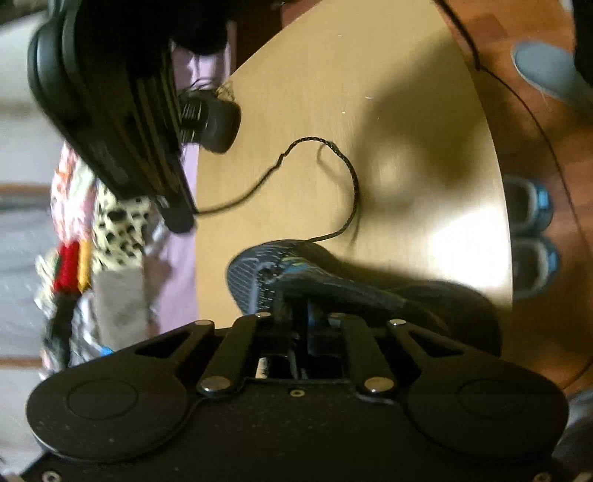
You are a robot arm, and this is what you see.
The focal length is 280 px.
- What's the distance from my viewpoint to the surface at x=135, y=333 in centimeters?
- 47.9 cm
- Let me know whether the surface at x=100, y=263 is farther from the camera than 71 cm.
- no
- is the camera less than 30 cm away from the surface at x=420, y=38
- yes
